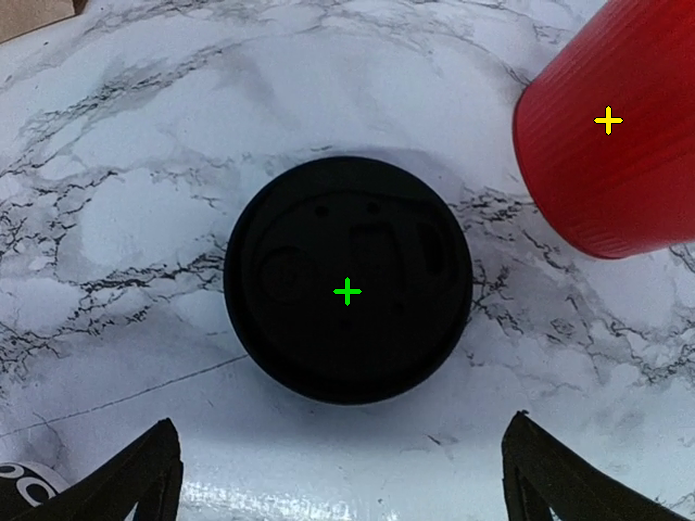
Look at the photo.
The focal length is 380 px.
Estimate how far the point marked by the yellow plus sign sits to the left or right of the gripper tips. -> Right 9.0 cm
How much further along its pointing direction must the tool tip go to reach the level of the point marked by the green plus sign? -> Approximately 3.7 cm
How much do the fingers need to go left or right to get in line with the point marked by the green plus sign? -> Right 0.2 cm
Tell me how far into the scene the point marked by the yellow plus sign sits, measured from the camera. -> Approximately 9.8 cm
